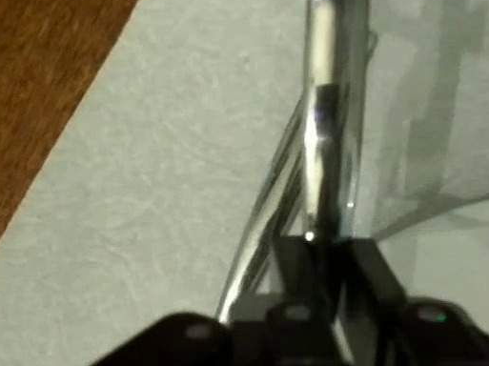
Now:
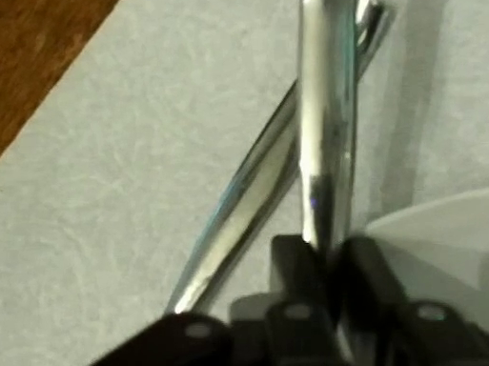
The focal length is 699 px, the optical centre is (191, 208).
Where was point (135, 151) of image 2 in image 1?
[161, 172]
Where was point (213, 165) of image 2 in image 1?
[234, 181]
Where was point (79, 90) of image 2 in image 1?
[98, 119]
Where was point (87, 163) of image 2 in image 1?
[117, 186]
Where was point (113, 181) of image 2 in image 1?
[145, 201]
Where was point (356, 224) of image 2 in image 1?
[361, 229]
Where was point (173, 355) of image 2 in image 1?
on the gripper
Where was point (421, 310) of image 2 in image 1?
on the gripper
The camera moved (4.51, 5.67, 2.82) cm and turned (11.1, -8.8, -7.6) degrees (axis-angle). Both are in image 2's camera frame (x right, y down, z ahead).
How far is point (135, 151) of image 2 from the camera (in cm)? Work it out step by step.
In image 1: (161, 172)
Lens distortion: small
With the camera's turn undone = (161, 172) rotated by (-11.1, 8.8, 7.6) degrees = (265, 312)
Disparity in y = 312 − 151 = 161 px
Pixels from centre = 312 − 208 = 104 px
Depth = (focal length × move down − pixels from centre × move ahead) ÷ disparity = (699 × 5.67 − 104 × 2.82) ÷ 161 = (3963.33 − 293.28) ÷ 161 = 3670.05 ÷ 161 = 22.8 cm
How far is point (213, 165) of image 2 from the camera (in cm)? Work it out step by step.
In image 1: (234, 181)
Lens distortion: small
With the camera's turn undone = (234, 181) rotated by (-11.1, 8.8, 7.6) degrees = (339, 332)
Disparity in y = 332 − 165 = 167 px
Pixels from centre = 332 − 208 = 124 px
Depth = (focal length × move down − pixels from centre × move ahead) ÷ disparity = (699 × 5.67 − 124 × 2.82) ÷ 167 = (3963.33 − 349.68) ÷ 167 = 3613.65 ÷ 167 = 21.6 cm
